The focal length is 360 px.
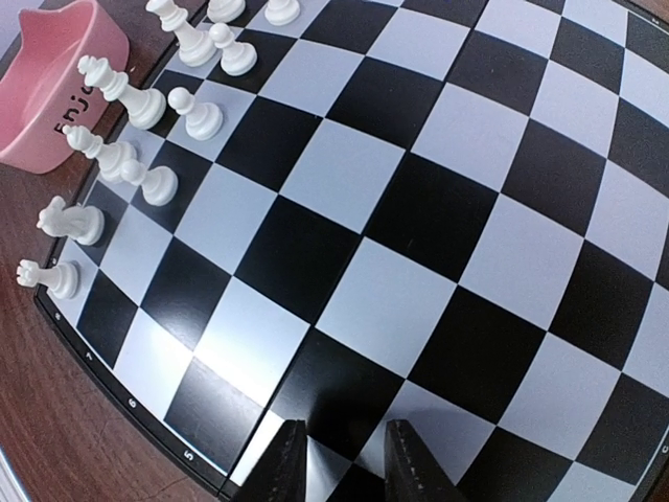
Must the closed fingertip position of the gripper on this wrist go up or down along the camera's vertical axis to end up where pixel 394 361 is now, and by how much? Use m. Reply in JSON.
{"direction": "up", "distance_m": 0.022}

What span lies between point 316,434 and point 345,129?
0.100 meters

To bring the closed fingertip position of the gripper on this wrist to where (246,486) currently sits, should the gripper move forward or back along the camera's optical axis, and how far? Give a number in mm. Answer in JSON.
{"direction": "back", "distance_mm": 32}

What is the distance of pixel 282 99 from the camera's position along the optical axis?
4.92 inches

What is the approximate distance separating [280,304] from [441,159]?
6.9cm

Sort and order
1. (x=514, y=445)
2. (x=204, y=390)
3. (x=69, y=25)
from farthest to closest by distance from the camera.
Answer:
(x=69, y=25) → (x=204, y=390) → (x=514, y=445)

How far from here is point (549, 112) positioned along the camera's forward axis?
0.338 feet

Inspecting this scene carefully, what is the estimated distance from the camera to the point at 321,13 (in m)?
0.132

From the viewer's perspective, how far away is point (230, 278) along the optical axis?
0.115 m

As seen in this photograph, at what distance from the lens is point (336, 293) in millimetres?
107

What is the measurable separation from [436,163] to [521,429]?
3.41 inches

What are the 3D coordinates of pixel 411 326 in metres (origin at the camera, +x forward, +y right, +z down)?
(0.100, 0.021, 0.023)

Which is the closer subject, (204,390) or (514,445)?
(514,445)

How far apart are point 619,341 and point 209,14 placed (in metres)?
0.216

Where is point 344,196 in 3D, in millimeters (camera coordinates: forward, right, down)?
(112, 1, -16)

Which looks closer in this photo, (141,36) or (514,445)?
(514,445)

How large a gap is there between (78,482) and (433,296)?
213 millimetres

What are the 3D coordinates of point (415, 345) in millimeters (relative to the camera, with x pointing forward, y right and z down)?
(99, 22, 28)

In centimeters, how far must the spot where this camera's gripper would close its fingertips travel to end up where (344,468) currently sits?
1.4

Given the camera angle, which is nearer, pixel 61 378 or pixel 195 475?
pixel 195 475

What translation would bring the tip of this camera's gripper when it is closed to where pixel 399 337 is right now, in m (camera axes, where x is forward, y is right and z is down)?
(0.008, 0.016, -0.029)

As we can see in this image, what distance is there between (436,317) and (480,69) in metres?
0.089

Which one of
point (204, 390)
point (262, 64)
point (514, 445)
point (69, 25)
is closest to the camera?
point (514, 445)

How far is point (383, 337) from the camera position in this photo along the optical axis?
10.1 centimetres

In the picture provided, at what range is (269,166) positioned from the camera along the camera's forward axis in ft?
0.395

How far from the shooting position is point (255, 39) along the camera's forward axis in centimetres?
13.6

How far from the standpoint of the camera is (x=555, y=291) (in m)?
0.092
